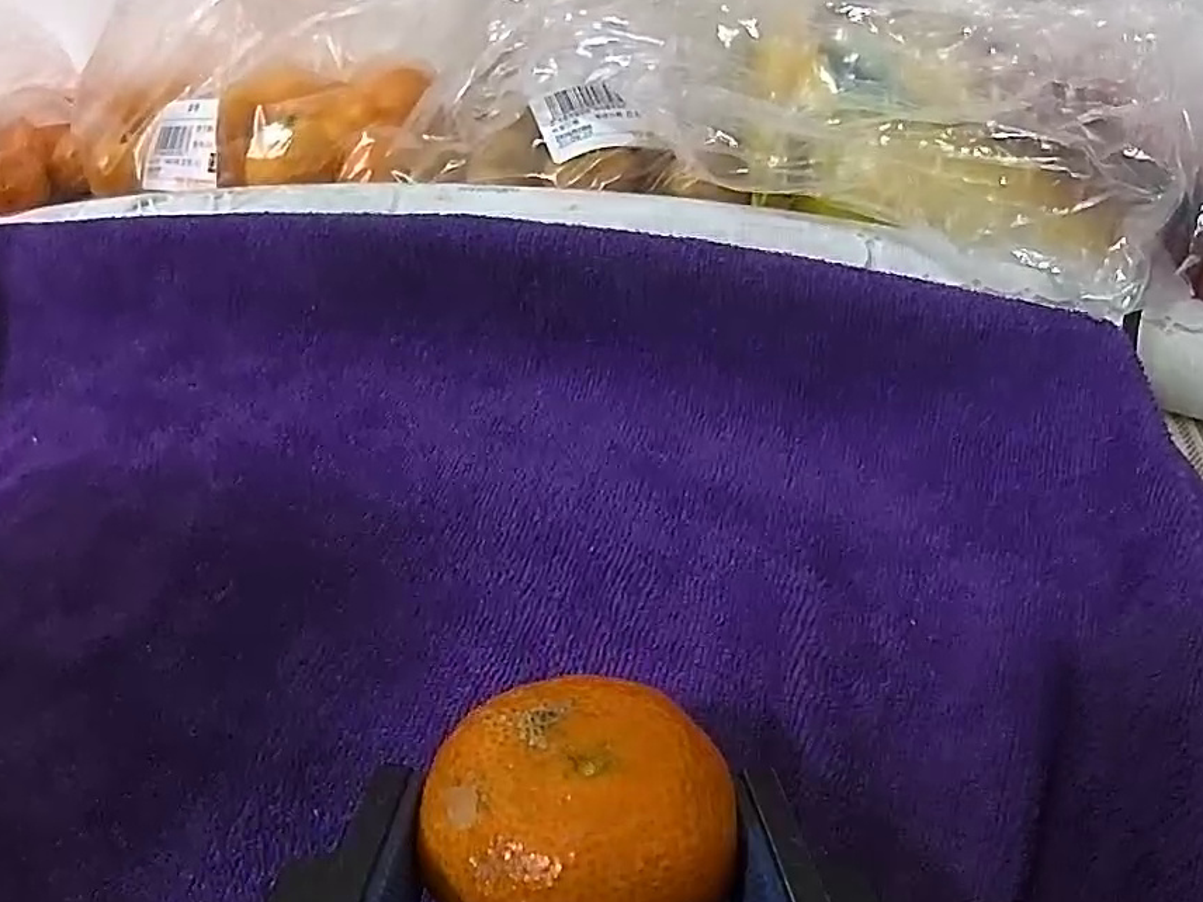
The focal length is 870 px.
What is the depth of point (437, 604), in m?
0.159
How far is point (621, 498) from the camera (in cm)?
17.2
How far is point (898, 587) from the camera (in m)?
0.153
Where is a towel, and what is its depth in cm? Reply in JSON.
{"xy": [226, 505], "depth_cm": 17.9}
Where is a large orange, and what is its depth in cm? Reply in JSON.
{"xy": [578, 821], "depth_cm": 9.7}
